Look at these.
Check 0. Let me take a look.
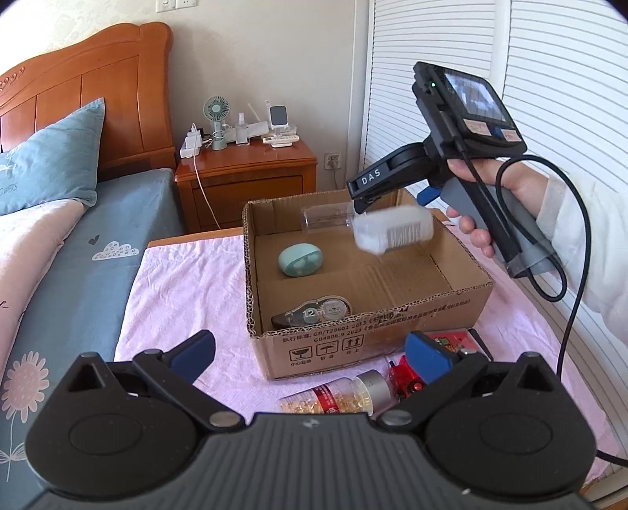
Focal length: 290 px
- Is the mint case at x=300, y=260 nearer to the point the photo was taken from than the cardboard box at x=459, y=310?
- no
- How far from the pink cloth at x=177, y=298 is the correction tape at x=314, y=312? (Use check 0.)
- Roughly 18.7cm in a straight line.
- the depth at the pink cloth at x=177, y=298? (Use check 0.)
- I'd say 35.8cm.
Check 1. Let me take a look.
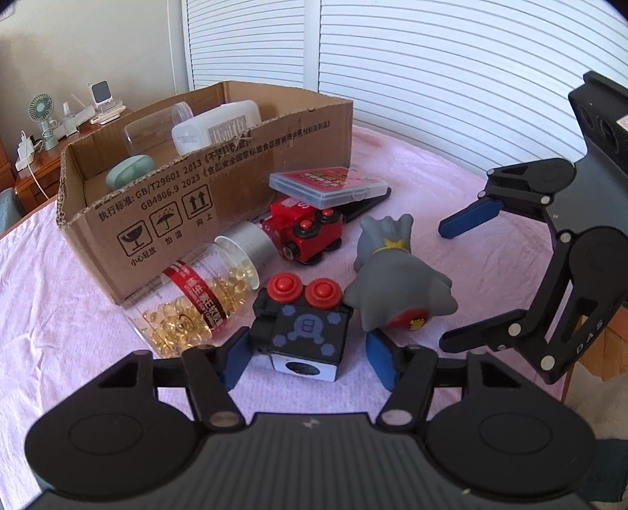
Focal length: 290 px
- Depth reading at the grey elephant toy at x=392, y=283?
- Looks like 14.2cm.
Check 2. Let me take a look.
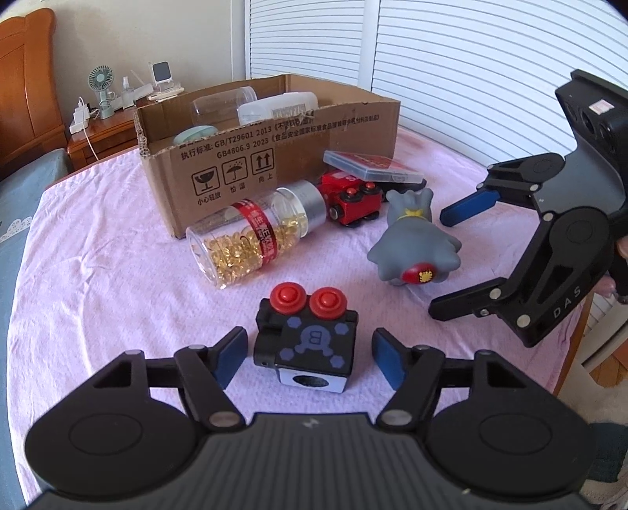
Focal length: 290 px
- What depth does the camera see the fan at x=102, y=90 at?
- About 70.6cm from the camera.
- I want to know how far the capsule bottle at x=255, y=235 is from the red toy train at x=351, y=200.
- I'd say 8.4cm.
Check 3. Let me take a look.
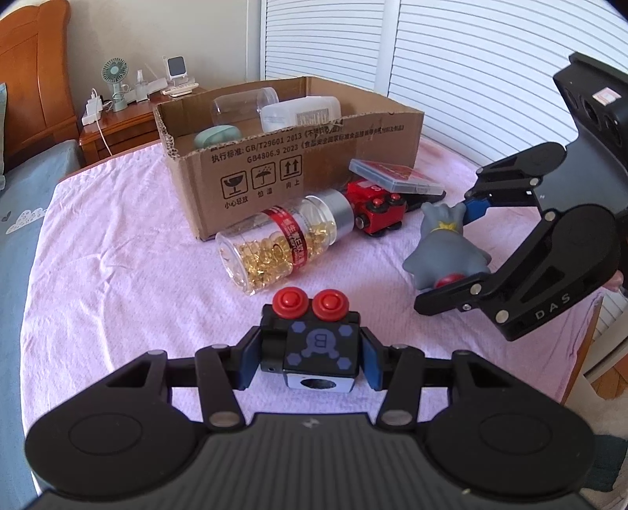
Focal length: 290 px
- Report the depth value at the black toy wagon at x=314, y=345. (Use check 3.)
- Depth: 13.2cm.
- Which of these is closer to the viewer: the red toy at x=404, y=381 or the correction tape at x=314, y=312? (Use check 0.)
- That's the red toy.
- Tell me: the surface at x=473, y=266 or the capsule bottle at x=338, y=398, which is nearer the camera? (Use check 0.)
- The capsule bottle at x=338, y=398 sits closer.
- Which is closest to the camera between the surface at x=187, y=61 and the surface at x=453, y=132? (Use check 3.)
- That's the surface at x=453, y=132.
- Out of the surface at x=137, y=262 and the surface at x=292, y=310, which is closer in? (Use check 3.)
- I'd say the surface at x=292, y=310.
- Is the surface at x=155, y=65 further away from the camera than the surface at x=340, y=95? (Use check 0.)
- no
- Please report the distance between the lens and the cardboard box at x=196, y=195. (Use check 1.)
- 17.8cm or so.
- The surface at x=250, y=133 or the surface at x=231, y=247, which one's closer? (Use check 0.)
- It's the surface at x=231, y=247.
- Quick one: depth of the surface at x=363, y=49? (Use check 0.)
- 103.2cm.
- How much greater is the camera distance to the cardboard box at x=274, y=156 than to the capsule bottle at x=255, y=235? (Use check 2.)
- The cardboard box at x=274, y=156 is 5.3cm farther back.
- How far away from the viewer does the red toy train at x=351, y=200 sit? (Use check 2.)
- 21.7cm from the camera.
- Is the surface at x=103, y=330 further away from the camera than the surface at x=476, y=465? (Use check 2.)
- yes
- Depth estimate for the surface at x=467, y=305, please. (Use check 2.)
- Looks like 15.3cm.
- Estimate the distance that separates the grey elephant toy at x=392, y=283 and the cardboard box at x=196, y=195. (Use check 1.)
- It's about 13.3cm.
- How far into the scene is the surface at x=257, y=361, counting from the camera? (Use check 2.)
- Somewhere near 13.1cm.
